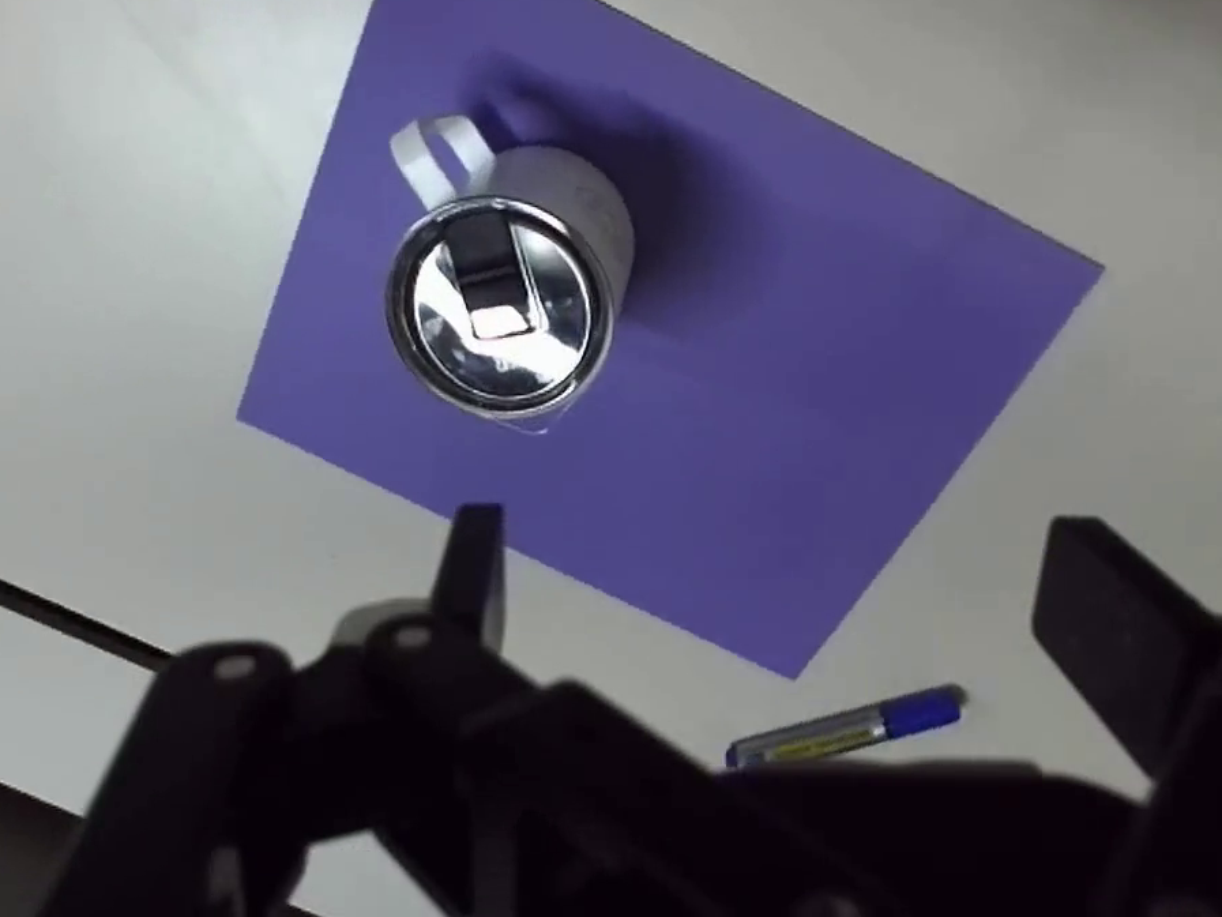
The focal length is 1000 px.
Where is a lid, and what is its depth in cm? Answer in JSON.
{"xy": [496, 299], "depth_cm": 37.0}
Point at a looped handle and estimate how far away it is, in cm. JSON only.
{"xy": [436, 190], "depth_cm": 36.5}
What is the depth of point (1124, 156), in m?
0.415
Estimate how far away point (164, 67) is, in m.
0.448
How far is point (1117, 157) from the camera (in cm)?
41.5
